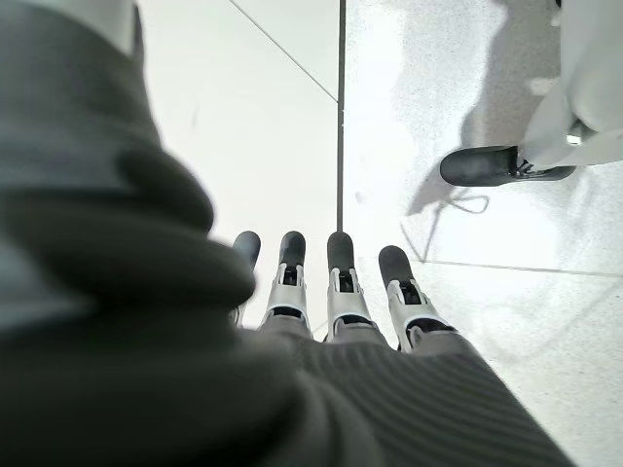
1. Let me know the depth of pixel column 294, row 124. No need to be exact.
406 mm
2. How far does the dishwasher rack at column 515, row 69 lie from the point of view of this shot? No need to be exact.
Dishwasher rack not visible
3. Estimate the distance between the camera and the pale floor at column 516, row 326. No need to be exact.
482 mm
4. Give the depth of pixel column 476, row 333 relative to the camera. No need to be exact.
511 mm
